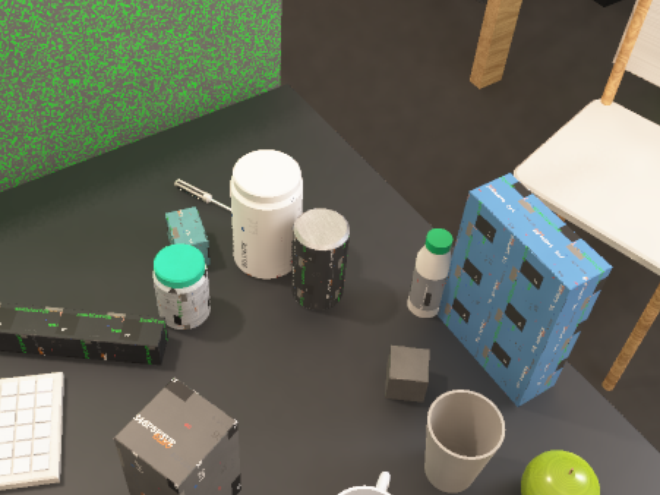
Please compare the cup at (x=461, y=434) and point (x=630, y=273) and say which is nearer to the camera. The cup at (x=461, y=434)
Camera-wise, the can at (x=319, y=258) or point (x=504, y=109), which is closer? The can at (x=319, y=258)
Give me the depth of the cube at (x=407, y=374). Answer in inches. Approx. 36 in
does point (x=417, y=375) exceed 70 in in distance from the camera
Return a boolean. False
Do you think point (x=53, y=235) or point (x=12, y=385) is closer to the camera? Point (x=12, y=385)
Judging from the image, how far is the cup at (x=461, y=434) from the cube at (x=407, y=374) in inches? Approx. 3 in
